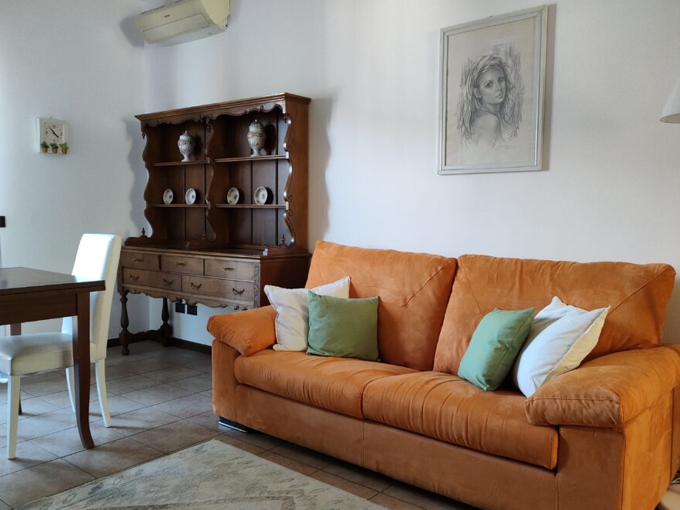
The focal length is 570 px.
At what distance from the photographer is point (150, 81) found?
16.2 ft

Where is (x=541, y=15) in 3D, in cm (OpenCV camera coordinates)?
(100, -118, 279)

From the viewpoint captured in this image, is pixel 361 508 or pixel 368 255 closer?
pixel 361 508

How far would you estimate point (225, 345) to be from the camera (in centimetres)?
294

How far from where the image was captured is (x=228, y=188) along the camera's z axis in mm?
4338

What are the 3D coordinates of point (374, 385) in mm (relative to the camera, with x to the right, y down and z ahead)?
(143, 547, 2373)

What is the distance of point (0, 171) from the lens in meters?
4.14

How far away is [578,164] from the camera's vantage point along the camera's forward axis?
2.74 meters

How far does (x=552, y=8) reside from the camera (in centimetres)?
278

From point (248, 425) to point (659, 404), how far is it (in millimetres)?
1854

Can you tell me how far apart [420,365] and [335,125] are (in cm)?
171

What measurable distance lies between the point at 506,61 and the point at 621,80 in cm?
58

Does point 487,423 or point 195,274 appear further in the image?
point 195,274

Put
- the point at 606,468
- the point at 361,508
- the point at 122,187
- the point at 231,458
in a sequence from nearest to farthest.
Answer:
the point at 606,468
the point at 361,508
the point at 231,458
the point at 122,187

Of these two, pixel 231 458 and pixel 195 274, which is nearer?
pixel 231 458

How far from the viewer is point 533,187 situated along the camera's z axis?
2886 mm

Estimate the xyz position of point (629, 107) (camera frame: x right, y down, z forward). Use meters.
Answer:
(1.32, -0.67, 2.58)

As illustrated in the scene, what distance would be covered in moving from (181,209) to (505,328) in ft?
10.8

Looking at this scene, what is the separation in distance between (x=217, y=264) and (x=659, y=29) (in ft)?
9.23

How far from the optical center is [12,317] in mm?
2520

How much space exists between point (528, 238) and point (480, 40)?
1085 mm

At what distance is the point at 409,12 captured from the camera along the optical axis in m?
3.29

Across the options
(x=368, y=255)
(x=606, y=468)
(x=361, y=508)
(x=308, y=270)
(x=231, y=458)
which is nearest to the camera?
(x=606, y=468)
